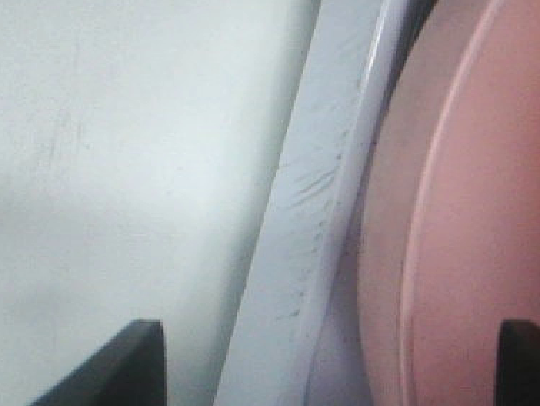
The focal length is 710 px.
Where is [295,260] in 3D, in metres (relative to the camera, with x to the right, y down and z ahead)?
(0.006, 0.015, 0.181)

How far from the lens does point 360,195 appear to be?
178 mm

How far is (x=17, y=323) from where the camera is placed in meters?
0.19

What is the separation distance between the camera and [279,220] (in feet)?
0.63

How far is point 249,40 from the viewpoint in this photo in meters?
0.20

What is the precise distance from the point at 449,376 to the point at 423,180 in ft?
0.28

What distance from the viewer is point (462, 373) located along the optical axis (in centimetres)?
20.0

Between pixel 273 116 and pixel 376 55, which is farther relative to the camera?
pixel 273 116

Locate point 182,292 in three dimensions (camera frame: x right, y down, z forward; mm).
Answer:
(-25, 26, 213)

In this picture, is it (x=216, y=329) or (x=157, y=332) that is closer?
(x=157, y=332)

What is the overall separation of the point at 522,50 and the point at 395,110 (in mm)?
58

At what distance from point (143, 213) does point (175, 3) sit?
0.06m

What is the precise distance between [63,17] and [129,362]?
107 mm

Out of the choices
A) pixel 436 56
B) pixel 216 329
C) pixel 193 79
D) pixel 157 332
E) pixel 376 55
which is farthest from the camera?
pixel 216 329

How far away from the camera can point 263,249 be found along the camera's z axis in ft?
0.64

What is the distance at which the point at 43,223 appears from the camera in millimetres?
188

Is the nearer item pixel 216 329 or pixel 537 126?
pixel 537 126

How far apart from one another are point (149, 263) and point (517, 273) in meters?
0.11

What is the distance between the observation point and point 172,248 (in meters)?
0.21

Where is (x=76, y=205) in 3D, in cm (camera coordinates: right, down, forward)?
(-5.0, 0.0, 19.1)

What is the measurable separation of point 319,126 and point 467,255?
56 mm

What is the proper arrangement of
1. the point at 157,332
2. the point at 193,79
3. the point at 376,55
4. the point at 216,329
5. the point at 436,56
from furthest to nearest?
the point at 216,329 → the point at 193,79 → the point at 376,55 → the point at 436,56 → the point at 157,332

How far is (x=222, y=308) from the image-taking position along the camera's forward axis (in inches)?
8.70
